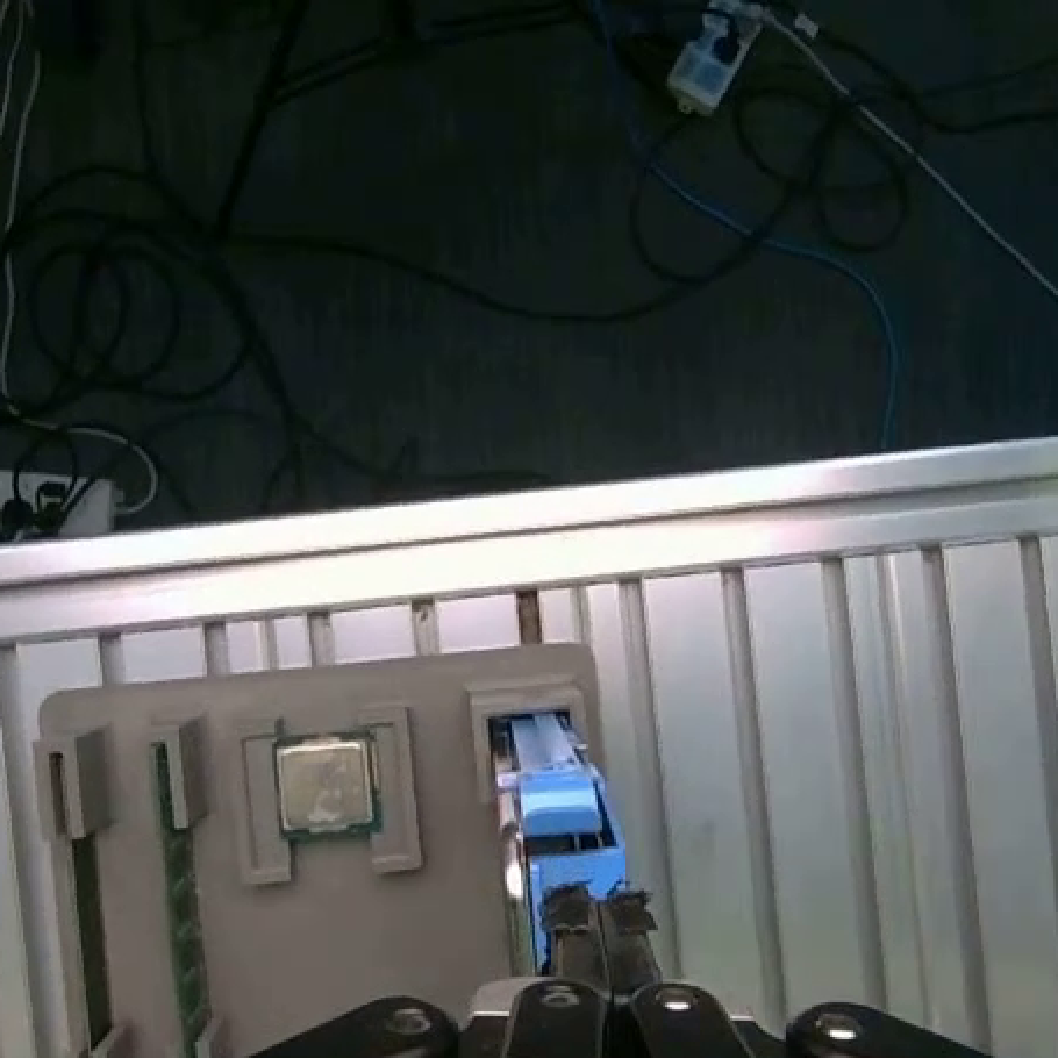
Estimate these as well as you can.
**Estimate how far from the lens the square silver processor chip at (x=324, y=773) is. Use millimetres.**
328

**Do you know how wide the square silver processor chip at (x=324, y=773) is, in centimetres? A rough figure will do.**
3

